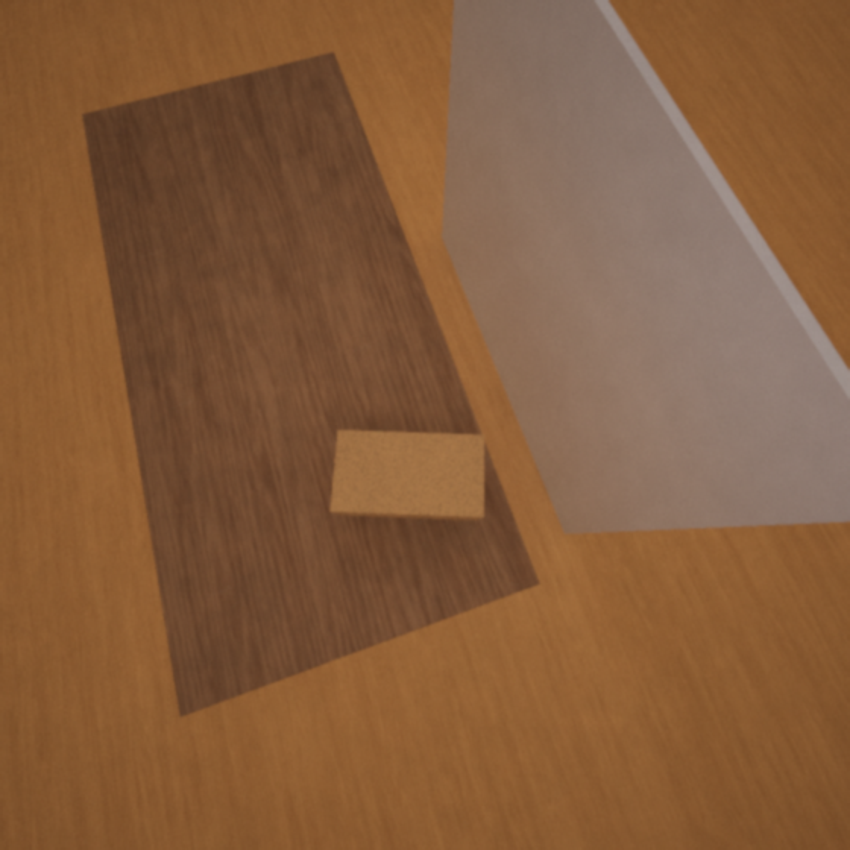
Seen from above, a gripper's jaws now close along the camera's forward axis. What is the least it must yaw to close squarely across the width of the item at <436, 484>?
2°
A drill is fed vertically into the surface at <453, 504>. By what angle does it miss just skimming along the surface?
90°
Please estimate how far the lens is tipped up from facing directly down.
15°
